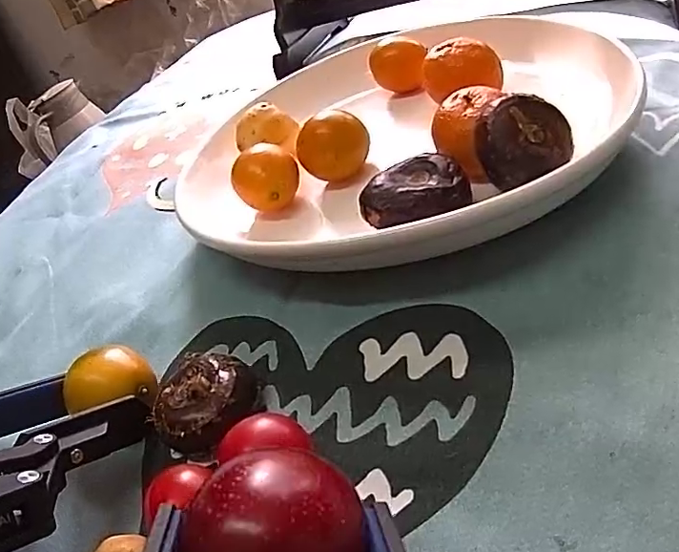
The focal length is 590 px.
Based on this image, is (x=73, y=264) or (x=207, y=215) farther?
(x=73, y=264)

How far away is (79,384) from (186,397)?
4.8 cm

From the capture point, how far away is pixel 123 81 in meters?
1.44

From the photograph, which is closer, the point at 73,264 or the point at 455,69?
the point at 455,69

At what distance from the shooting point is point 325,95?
1.295ft

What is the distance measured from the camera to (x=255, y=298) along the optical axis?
0.859ft

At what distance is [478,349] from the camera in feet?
0.63

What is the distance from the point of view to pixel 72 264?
361 mm

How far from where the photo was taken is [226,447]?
0.17 m

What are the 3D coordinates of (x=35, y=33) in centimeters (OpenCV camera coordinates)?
(-82.0, -71.9, 140.0)

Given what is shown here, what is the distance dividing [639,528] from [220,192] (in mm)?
270

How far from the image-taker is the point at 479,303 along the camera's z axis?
212 mm

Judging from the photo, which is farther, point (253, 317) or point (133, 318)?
point (133, 318)

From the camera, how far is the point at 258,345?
0.782ft

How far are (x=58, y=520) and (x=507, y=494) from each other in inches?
6.76

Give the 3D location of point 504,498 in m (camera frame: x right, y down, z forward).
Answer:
(0.047, 0.060, 0.151)

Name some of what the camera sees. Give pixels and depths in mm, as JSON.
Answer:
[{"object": "oval white plate", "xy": [600, 151], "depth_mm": 201}, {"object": "glossy round red plum", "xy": [272, 541], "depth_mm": 95}]

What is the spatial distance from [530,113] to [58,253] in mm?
319
